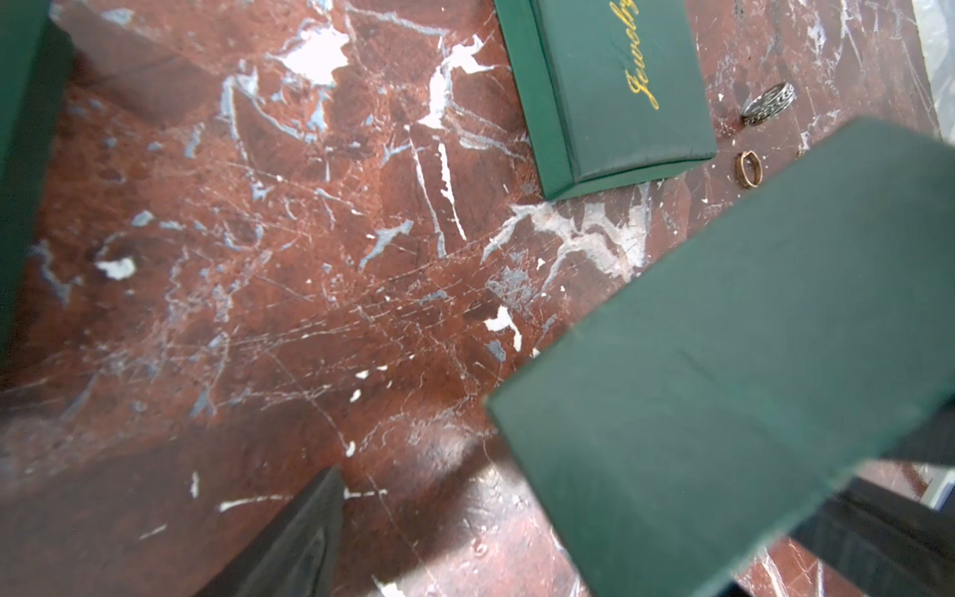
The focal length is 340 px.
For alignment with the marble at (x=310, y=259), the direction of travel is left.
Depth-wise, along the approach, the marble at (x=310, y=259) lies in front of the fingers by thirty-two millimetres.
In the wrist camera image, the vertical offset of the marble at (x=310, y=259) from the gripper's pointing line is fifty-two millimetres up.
